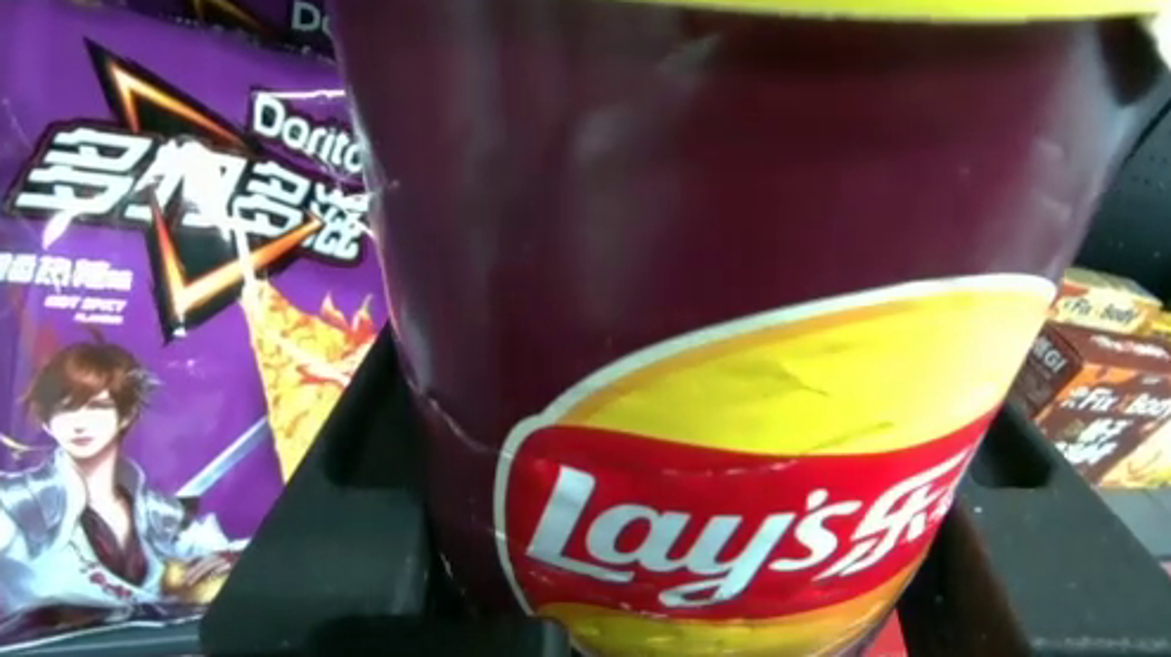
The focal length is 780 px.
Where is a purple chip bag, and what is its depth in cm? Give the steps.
Position in the image: (174, 311)
Opposite edges: (95, 625), (184, 27)
Size in the image = sqrt((184 - 95)^2 + (625 - 27)^2) = 605 px
Actual size ≈ 20.5 cm
Depth = focal length * actual size / size in the image = 780 * 20.5 / 605 = 26.4 cm
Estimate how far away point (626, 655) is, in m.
0.077
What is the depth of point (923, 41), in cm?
4.3
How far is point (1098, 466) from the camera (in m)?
0.464
